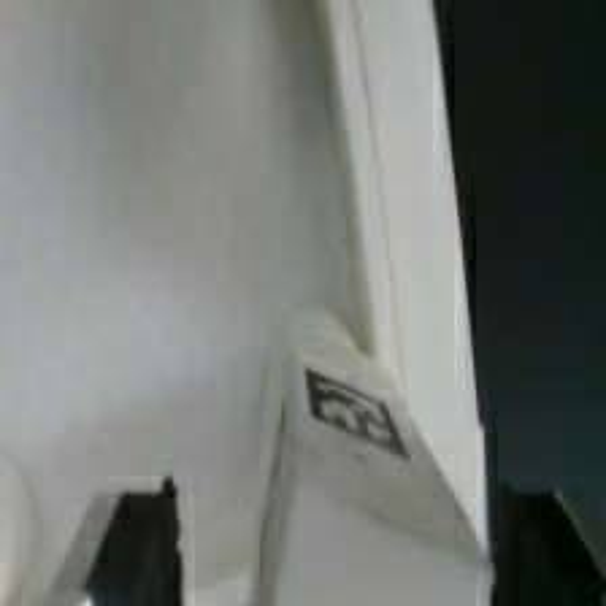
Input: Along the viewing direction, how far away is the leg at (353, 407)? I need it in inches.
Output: Maybe 3.7 in.
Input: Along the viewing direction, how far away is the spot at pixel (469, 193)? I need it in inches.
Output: Maybe 5.8 in.
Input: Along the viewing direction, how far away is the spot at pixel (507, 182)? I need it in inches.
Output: Maybe 5.9 in.
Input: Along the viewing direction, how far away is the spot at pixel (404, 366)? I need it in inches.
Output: Maybe 4.9 in.
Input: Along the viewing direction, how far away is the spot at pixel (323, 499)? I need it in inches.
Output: Maybe 2.4 in.
